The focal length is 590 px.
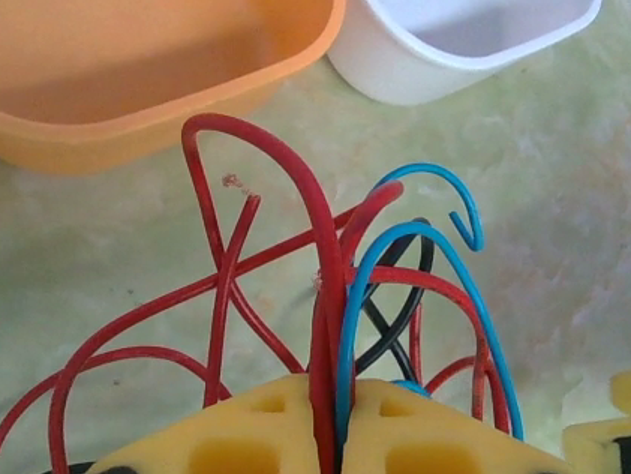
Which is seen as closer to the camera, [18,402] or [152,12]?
[18,402]

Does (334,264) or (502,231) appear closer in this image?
(334,264)

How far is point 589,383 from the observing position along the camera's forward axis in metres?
0.310

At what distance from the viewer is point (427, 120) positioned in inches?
12.60

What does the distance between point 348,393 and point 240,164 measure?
7.90 inches

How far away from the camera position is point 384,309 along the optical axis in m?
0.278

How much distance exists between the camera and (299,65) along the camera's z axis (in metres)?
0.220

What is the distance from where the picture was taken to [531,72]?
0.361m

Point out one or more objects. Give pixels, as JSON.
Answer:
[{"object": "light blue cable", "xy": [415, 228]}, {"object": "black cable", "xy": [388, 332]}, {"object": "red cable", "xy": [325, 311]}]

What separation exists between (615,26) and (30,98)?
15.14 inches

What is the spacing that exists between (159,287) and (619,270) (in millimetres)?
259

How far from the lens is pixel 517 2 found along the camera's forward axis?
348mm

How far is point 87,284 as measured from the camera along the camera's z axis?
234mm

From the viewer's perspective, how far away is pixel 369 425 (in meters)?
0.076

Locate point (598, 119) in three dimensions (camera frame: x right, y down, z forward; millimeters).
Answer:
(183, -76, 371)

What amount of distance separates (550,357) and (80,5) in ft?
0.939

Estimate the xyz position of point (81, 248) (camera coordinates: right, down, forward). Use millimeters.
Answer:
(-93, 4, 237)

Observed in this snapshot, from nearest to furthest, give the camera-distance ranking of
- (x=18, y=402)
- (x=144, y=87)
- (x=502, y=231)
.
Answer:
1. (x=18, y=402)
2. (x=144, y=87)
3. (x=502, y=231)
